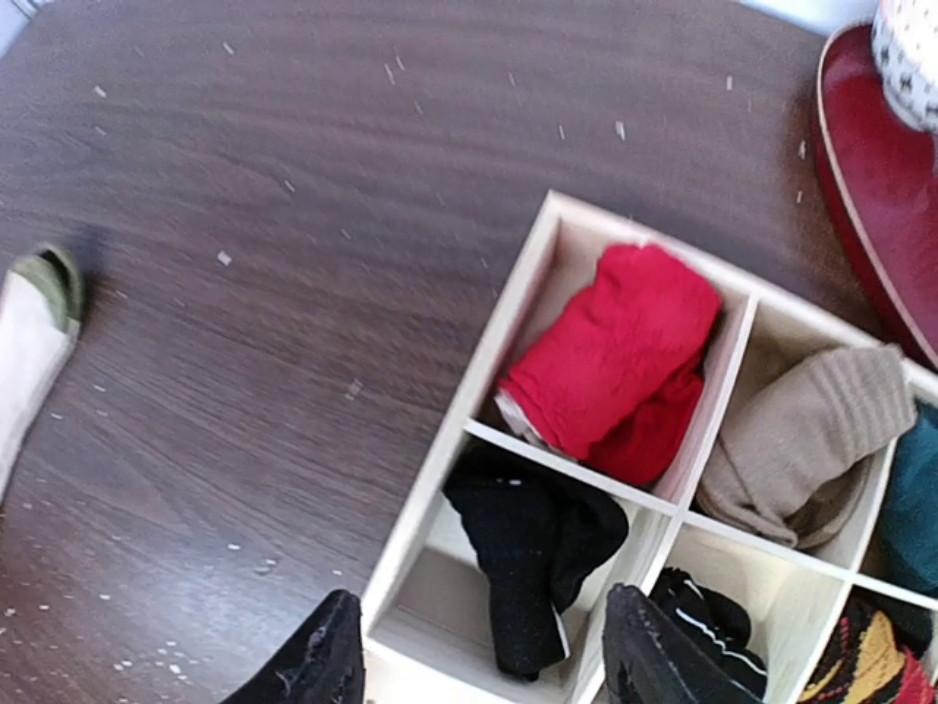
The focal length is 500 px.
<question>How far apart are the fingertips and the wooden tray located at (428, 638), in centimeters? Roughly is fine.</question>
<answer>About 11 centimeters.</answer>
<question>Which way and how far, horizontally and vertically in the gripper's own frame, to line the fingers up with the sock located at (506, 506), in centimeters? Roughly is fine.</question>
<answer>Move the gripper 1 centimeter right and 3 centimeters down.</answer>
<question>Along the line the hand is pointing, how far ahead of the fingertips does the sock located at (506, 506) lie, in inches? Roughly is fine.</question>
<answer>Still 3 inches.</answer>
